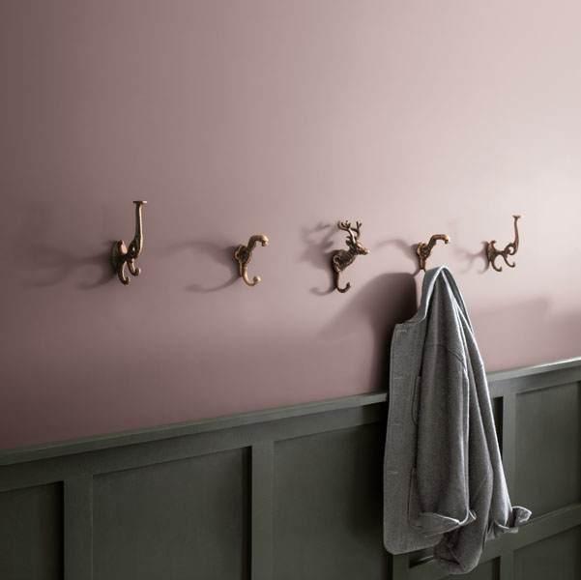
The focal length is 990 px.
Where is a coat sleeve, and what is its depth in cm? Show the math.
Location: (442, 444)
Endpoints: (440, 533), (444, 345)
Size in the image = sqrt((444 - 440)^2 + (533 - 345)^2) = 188 px
Actual size ≈ 47.5 cm
Distance = focal length * actual size / size in the image = 990 * 47.5 / 188 = 250.1 cm
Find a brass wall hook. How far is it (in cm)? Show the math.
Location: (131, 251)
Endpoints: (121, 282), (142, 201)
Size in the image = sqrt((142 - 121)^2 + (282 - 201)^2) = 84 px
Actual size ≈ 18.0 cm
Distance = focal length * actual size / size in the image = 990 * 18.0 / 84 = 212.1 cm
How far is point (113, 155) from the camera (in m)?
2.129
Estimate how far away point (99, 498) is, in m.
2.127
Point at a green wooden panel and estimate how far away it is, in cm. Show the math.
Location: (548, 449)
Endpoints: (544, 512), (552, 388)
Size in the image = sqrt((552 - 544)^2 + (512 - 388)^2) = 124 px
Actual size ≈ 37.3 cm
Distance = focal length * actual size / size in the image = 990 * 37.3 / 124 = 297.8 cm
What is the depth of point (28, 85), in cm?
203.2
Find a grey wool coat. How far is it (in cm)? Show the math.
Location: (442, 438)
Endpoints: (430, 270), (450, 571)
Size in the image = sqrt((450 - 430)^2 + (571 - 270)^2) = 302 px
Actual size ≈ 76.9 cm
Distance = focal length * actual size / size in the image = 990 * 76.9 / 302 = 252.1 cm
